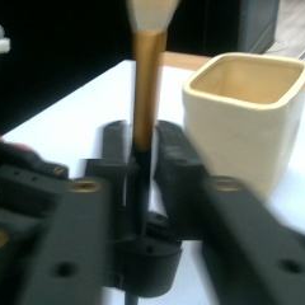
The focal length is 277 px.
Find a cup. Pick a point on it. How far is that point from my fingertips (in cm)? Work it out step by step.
Where the fingertips would meet: pixel (142, 168), depth ≈ 11.2 cm
Cup: pixel (245, 114), depth ≈ 19.7 cm
Forward = object depth - fingertip depth = 19.7 - 11.2 = 8.5 cm
Right of the fingertips ≈ 8.1 cm
Down from the fingertips ≈ -3.3 cm
Distance = √(forward² + right² + down²) = √(8.5² + 8.1² + (-3.3)²) = 12.2 cm
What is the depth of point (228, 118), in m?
0.21
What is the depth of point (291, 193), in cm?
26.1
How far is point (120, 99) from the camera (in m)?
0.47
